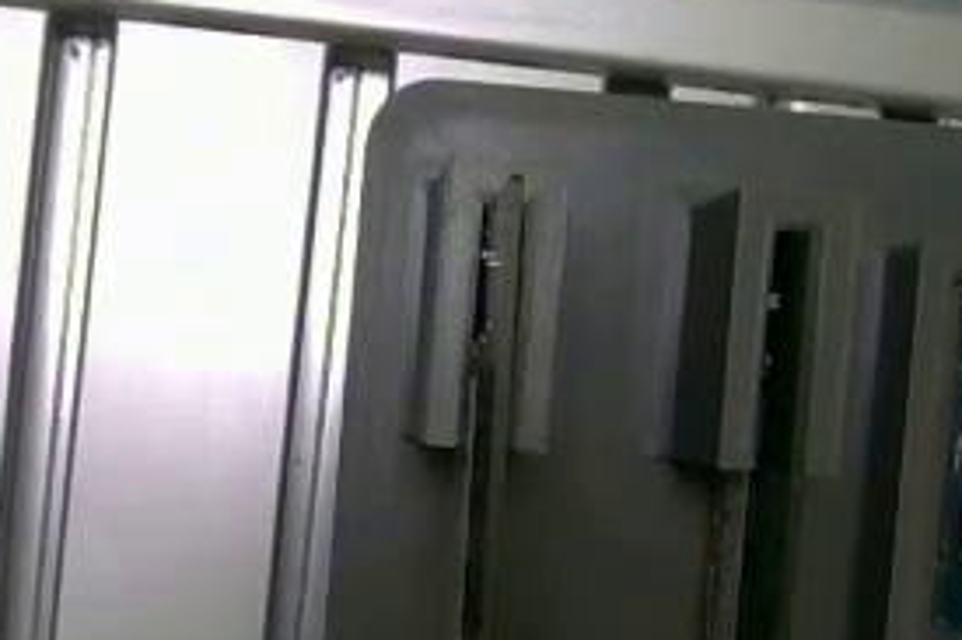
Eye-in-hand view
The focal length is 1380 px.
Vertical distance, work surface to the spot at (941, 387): 2.0 cm.
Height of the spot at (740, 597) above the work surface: 2.5 cm.
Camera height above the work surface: 19.4 cm.
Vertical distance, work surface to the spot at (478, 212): 3.1 cm.
